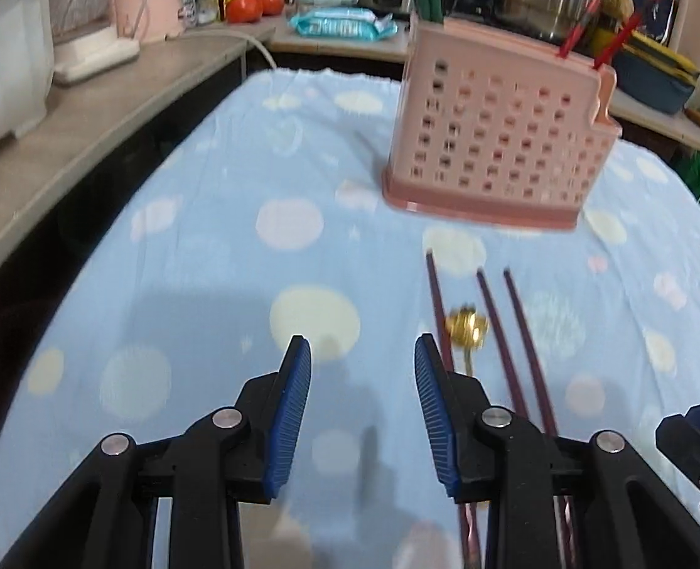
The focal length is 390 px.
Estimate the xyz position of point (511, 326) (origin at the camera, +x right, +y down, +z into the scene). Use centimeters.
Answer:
(10.4, 2.9, 23.4)

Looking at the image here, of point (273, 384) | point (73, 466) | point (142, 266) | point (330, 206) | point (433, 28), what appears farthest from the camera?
point (330, 206)

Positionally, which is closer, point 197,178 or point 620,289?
point 620,289

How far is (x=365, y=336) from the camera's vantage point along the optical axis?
0.22 metres

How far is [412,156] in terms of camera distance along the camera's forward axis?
0.891 feet

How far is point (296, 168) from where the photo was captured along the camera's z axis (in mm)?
321

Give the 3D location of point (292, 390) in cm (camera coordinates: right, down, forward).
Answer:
(-1.5, 2.8, 9.8)

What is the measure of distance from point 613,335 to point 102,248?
1.263 ft

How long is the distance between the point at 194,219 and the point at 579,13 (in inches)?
35.02

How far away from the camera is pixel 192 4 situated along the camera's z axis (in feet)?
1.99

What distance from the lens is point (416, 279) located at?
255mm

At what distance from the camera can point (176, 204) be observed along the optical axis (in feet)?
0.92

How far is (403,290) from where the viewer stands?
0.25m

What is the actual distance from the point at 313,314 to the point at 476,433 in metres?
0.16

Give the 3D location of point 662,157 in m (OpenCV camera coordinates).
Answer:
(0.759, -0.283, 0.670)

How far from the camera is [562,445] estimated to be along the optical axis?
0.07m

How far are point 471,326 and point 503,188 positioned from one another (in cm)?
12.5

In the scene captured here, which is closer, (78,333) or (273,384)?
(273,384)

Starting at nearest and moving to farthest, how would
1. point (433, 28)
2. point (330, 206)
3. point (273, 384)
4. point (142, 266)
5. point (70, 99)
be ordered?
point (273, 384) < point (433, 28) < point (142, 266) < point (330, 206) < point (70, 99)

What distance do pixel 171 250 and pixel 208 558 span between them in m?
0.24

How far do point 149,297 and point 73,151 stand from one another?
171 mm

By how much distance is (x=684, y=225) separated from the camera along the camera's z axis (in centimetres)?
34.0

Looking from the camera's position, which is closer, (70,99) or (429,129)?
(429,129)
